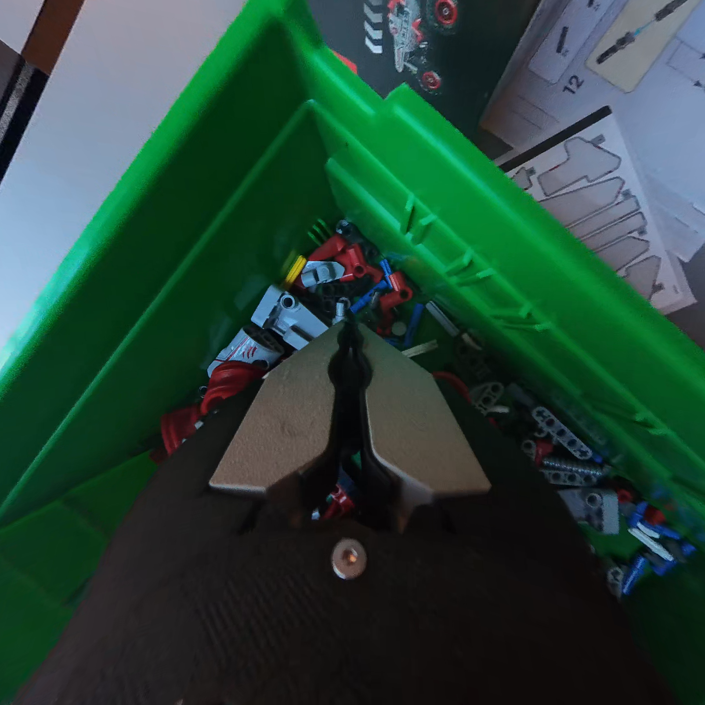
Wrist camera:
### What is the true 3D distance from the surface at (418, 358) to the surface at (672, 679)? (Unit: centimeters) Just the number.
18.7

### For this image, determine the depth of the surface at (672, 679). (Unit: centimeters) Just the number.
13.7

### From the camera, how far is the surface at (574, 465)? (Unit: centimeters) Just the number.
15.4

